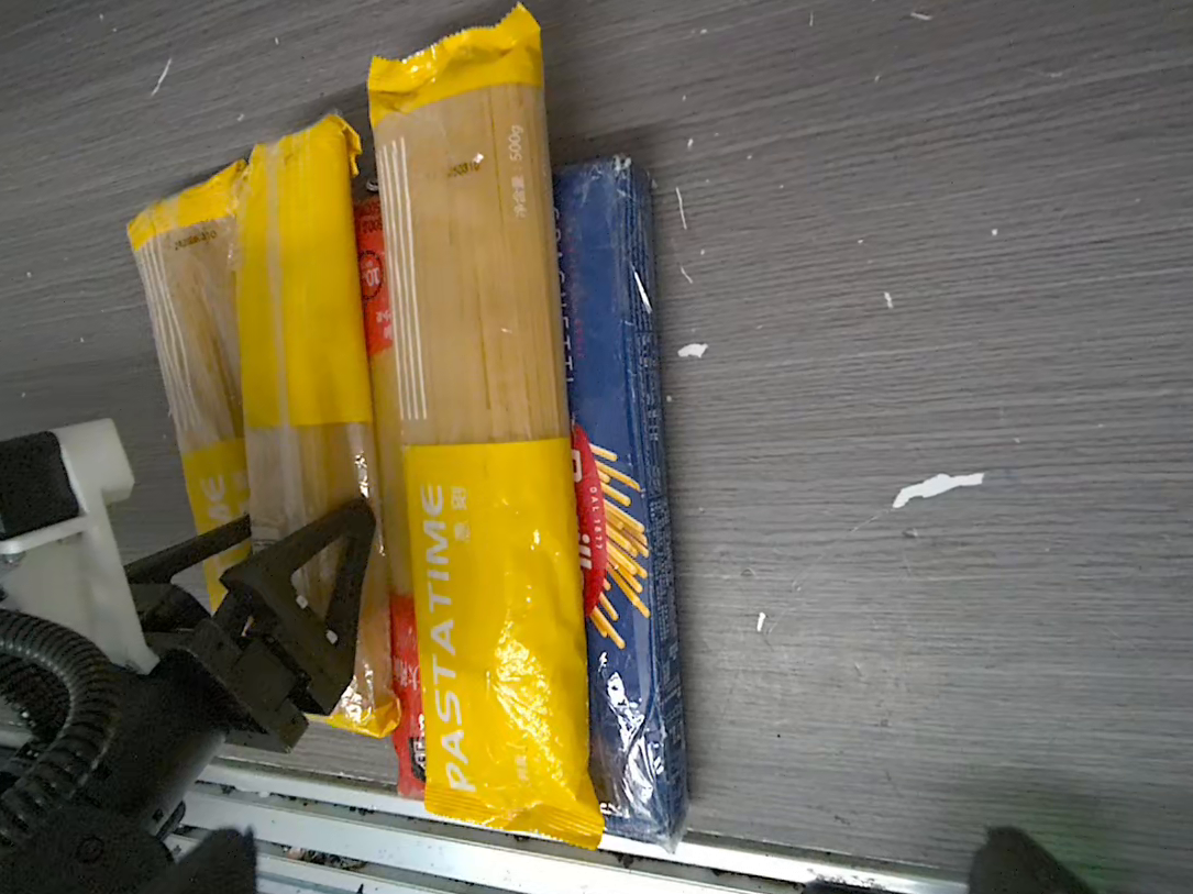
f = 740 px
Which way, right or left, should the view swing so the shot moves off the yellow Pastatime pack at <196, 322> and onto the dark-blue pack at <625, 416>?
Right.
If a cursor that belongs on the red pack at <372, 267> sat on the dark-blue pack at <625, 416> instead, which way would it be off, left or right?
Right.
With the gripper at the image centre, which of its sides is less likely to bump the red pack at <372, 267>, left or right?
Right.
